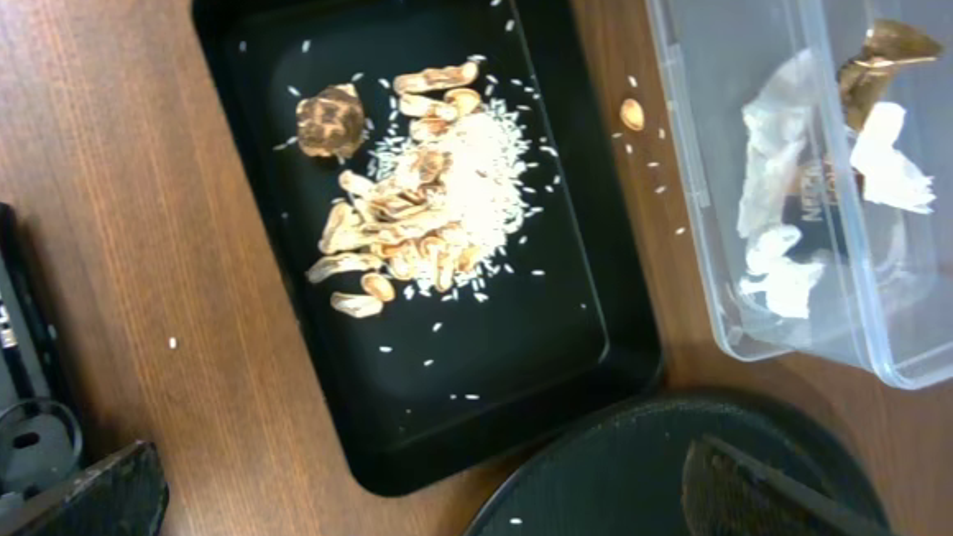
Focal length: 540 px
(1) Left/right offset of the white tissue @ (896,181) with respect to the end effector? [millimeters]
Solution: Right 311 millimetres
(2) How far from the camera would you say the white tissue @ (896,181) is? [millimeters]
Solution: 351 millimetres
